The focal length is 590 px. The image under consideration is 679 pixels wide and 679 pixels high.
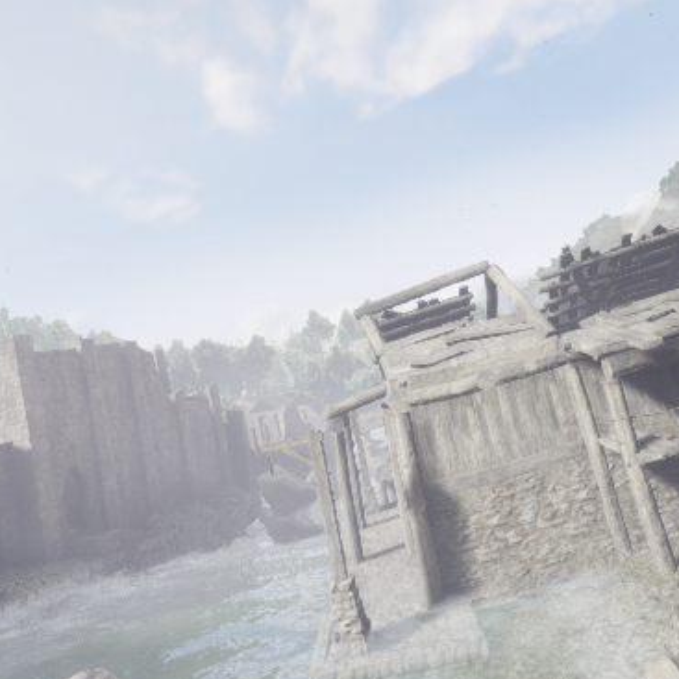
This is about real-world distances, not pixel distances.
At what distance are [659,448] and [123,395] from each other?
36817mm

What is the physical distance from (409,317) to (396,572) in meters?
8.78

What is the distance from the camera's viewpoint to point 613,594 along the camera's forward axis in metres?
13.6

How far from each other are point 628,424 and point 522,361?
11.0ft

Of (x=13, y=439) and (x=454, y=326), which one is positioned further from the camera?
(x=13, y=439)

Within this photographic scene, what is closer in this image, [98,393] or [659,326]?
[659,326]

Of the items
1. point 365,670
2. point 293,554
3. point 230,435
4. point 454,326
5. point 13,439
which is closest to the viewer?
point 365,670

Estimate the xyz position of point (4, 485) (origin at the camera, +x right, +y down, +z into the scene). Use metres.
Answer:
(-18.17, 7.95, 33.53)

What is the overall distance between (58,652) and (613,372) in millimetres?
20526

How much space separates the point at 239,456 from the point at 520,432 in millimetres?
44025

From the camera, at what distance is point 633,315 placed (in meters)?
16.0

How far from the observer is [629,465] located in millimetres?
13570

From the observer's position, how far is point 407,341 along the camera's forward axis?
18.3 m

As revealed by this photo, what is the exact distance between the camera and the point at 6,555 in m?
32.9

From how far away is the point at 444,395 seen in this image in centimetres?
1619

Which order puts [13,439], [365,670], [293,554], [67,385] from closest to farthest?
[365,670]
[293,554]
[13,439]
[67,385]

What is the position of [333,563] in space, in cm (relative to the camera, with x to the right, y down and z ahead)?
(-9, 531, 1426)

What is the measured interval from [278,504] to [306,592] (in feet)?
64.7

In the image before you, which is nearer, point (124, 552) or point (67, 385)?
point (124, 552)

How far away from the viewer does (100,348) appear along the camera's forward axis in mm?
41286

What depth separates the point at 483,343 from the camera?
56.3 feet

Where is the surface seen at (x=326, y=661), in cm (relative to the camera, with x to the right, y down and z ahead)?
(-25, 726, 1362)

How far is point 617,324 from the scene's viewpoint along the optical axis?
596 inches
